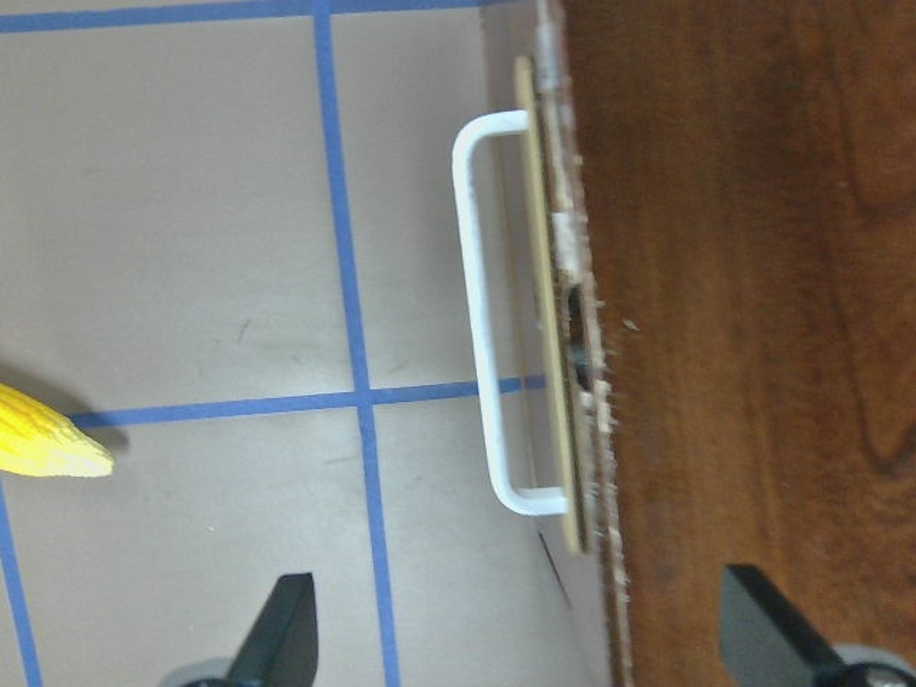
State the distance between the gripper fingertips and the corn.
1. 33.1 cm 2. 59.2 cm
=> 1. 33.1 cm
